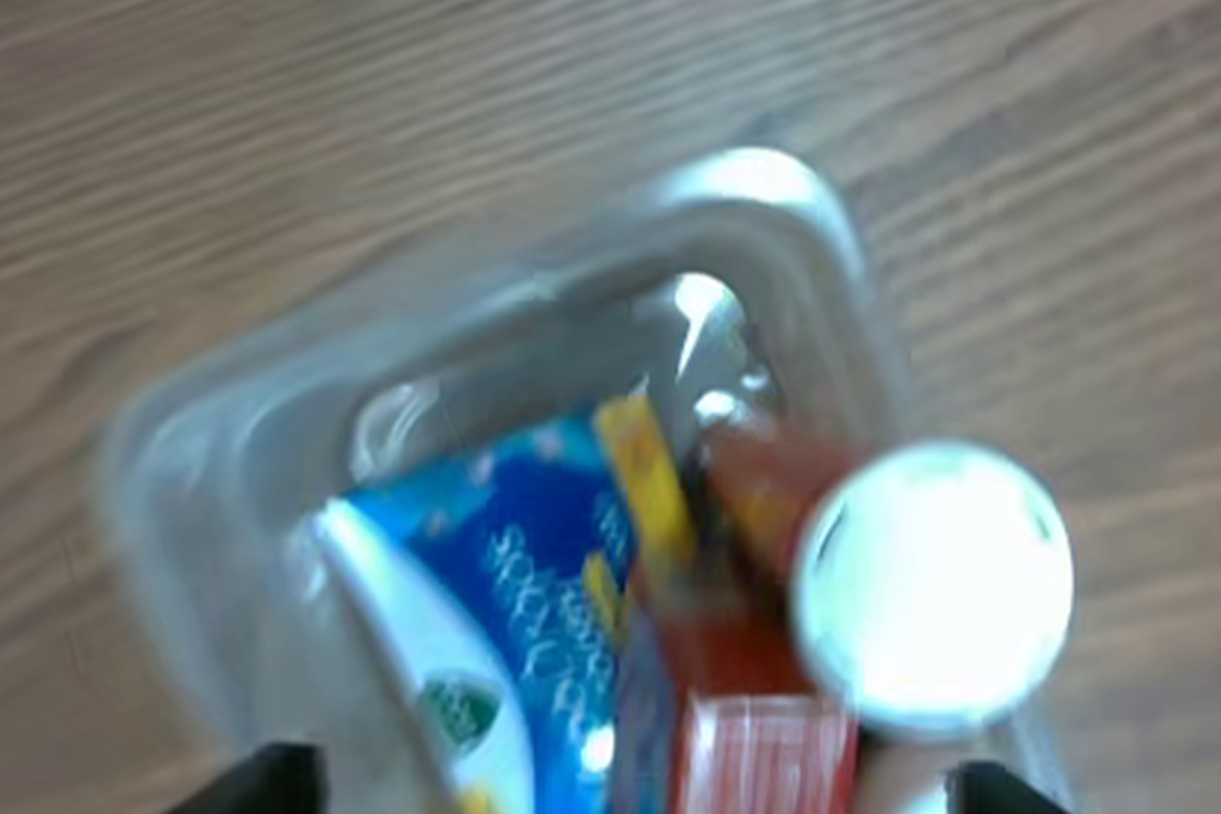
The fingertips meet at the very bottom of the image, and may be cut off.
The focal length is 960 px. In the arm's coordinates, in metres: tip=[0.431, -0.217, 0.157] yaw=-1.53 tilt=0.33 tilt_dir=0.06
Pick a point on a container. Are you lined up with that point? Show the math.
Container: pixel (676, 287)
Going straight down, the gripper lands at: (631, 541)
Gap right in the image ≈ 0.010 m
Gap up in the image ≈ 0.059 m
Image right, in the arm's axes = (cos(yaw), sin(yaw)) = (cos(-1.53), sin(-1.53)) = (0.041, -0.999)
Image up, in the arm's axes = (-sin(yaw), cos(yaw)) = (0.999, 0.041)
Move = gap right × image right + gap up × image up = 0.010 × (0.041, -0.999) + 0.059 × (0.999, 0.041) = (0.059, -0.008) m
Target = tip + move = (0.431, -0.217) + (0.059, -0.008) = (0.490, -0.225) m
Distance to move = √(0.059² + (-0.008)²) = 0.060 m
Lined up (within 0.02 m)? 0.060 ≥ 0.02, so no
